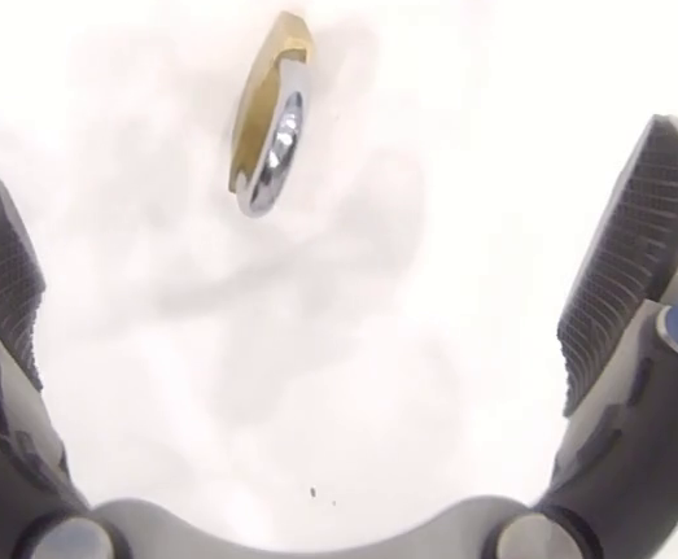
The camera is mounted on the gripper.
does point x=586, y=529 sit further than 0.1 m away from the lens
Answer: no
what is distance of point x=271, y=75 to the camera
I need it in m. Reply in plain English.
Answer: About 0.149 m from the camera.
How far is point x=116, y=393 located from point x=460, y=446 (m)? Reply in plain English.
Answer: The distance is about 0.139 m.
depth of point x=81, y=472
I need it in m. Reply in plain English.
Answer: Looks like 0.256 m.
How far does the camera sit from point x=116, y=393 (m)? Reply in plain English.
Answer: It's 0.237 m away.
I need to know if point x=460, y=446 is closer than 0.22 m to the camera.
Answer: no
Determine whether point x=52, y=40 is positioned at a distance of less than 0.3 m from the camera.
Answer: yes
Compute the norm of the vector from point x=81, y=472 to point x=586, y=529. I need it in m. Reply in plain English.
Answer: I get 0.232 m.
